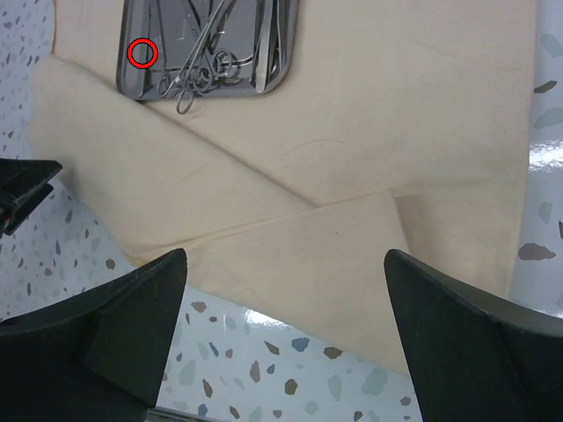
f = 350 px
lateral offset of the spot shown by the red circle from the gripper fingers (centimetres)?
17.5 cm left.
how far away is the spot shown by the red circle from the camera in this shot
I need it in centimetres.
Roughly 41.2 cm.
